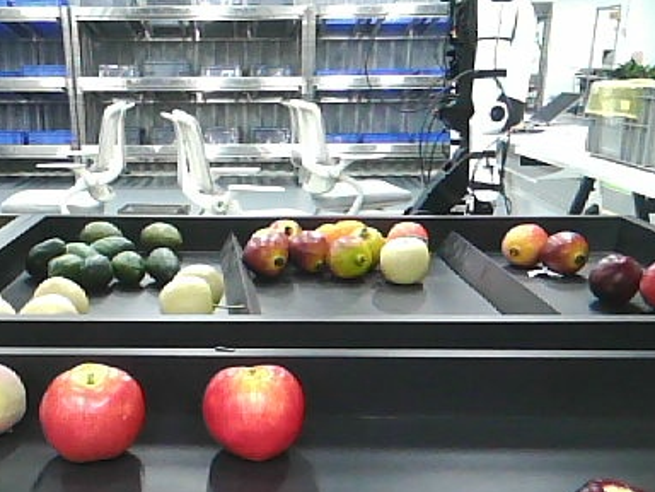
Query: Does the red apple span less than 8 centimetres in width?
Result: no
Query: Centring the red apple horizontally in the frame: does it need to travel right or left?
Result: right
